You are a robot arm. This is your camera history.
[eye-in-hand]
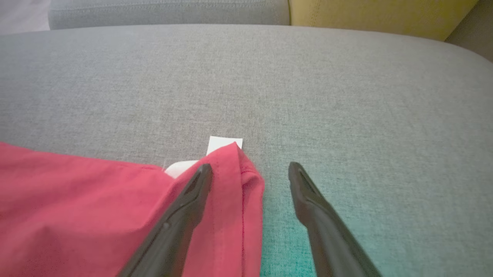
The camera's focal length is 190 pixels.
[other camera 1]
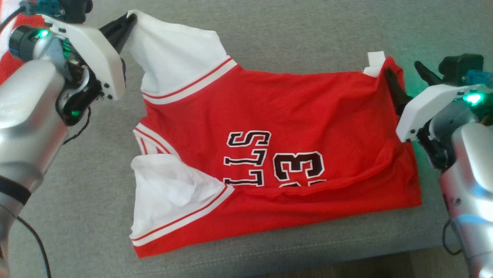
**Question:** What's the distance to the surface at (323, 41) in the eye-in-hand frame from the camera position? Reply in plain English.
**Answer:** 23.5 cm or so.

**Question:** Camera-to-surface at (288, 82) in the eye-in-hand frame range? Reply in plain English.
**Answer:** It's roughly 18.2 cm from the lens.

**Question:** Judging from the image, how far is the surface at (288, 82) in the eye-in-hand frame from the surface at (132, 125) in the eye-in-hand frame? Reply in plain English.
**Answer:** My estimate is 14.3 cm.

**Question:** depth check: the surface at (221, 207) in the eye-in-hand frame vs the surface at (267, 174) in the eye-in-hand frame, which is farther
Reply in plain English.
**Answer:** The surface at (267, 174) in the eye-in-hand frame lies farther out.

